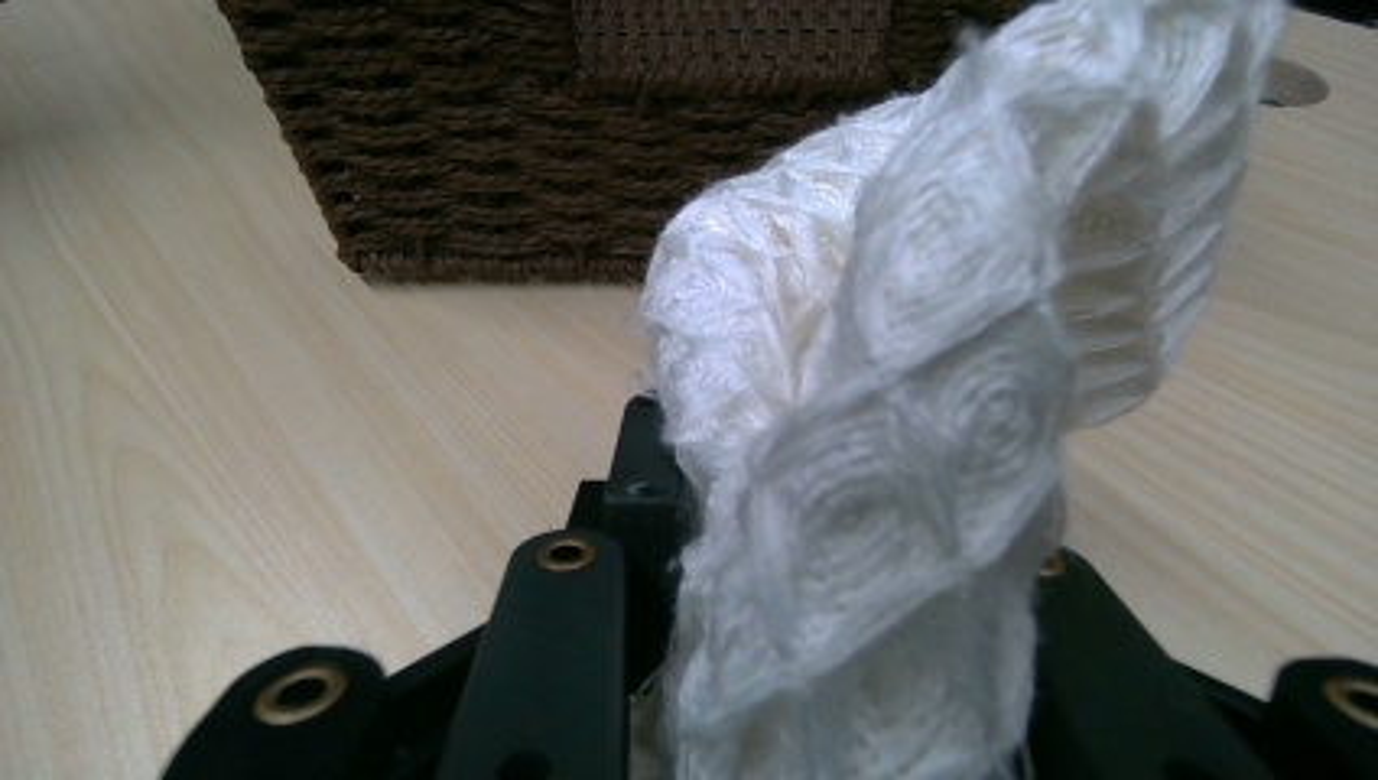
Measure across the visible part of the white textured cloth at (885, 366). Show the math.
Physical span ≈ 5.0 cm
Edge pixels: (645, 296), (1075, 423)
Span in the image = √((1075 − 645)² + (423 − 296)²) = 448 px
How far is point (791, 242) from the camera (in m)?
0.083
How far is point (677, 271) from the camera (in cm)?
8.7
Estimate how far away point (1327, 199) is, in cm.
26.4
